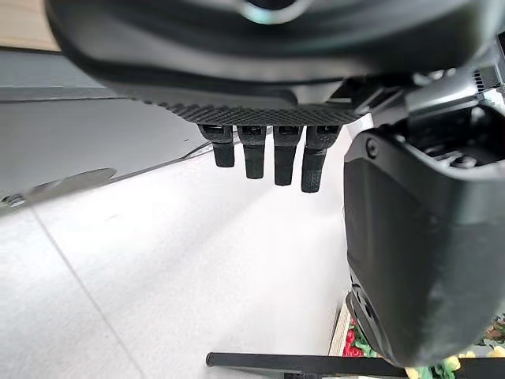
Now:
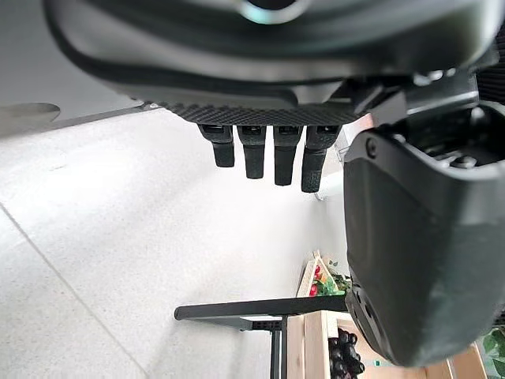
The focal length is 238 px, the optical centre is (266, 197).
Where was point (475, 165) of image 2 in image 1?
on the gripper
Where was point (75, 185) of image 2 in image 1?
[124, 233]
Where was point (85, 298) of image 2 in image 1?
[126, 342]
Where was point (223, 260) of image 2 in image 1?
[254, 302]
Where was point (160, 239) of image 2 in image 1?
[195, 281]
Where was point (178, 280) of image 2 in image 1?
[210, 324]
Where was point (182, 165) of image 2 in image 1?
[217, 207]
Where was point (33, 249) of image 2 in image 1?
[85, 294]
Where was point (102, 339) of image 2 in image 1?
out of view
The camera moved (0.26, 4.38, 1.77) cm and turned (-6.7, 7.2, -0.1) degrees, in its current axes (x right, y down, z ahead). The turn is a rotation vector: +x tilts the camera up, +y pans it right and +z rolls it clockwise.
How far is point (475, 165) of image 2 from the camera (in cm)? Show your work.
Same point in image 1: it moves with the camera, so can't triangulate
Depth by eye ≈ 5.4 cm
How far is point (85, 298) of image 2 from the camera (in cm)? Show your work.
Same point in image 1: (126, 342)
Lens distortion: small
Corrected for the turn = (126, 342) rotated by (6.7, -7.2, 0.1) degrees = (93, 316)
Parallax in y = 316 - 298 = 18 px
Pixels from centre = 316 - 197 = 119 px
Depth = (focal length × move down - pixels from centre × move ahead) / parallax = (238 × 4.38 - 119 × 1.77) / 18 = (1042.44 - 210.63) / 18 = 831.81 / 18 = 46.2 cm
